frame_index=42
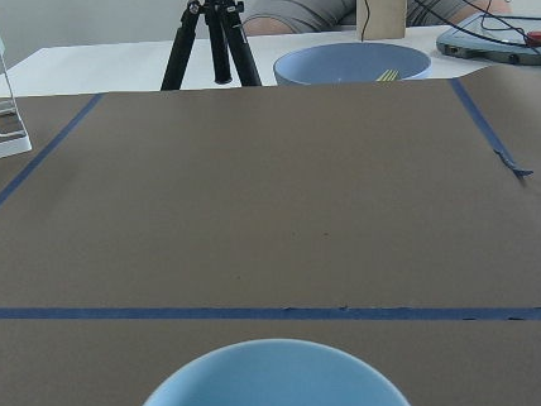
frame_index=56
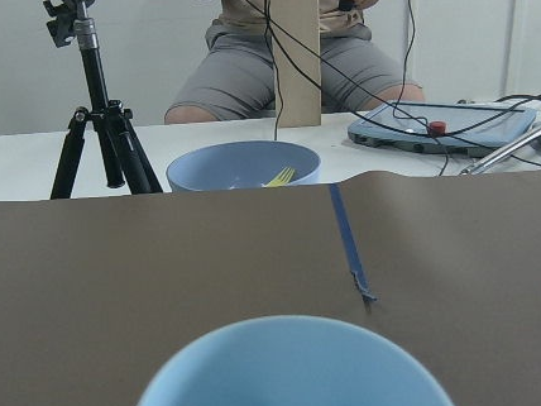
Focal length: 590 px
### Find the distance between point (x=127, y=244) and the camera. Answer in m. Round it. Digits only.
0.54

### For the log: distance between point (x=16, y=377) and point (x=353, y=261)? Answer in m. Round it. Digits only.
0.27

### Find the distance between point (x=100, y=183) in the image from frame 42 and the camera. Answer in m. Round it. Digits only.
0.48

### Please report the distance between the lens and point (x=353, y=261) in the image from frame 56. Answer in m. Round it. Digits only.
0.49

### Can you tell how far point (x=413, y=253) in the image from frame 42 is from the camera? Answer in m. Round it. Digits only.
0.37

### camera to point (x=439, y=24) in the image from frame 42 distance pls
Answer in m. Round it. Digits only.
1.38

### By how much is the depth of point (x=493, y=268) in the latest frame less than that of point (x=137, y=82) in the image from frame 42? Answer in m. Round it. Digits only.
0.59

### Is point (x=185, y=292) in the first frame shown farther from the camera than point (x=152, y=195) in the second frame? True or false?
False

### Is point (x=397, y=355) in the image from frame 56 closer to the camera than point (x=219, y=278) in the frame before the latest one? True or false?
True

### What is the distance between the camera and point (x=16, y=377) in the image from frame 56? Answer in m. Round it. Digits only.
0.37

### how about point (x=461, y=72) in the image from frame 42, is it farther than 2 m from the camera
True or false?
False

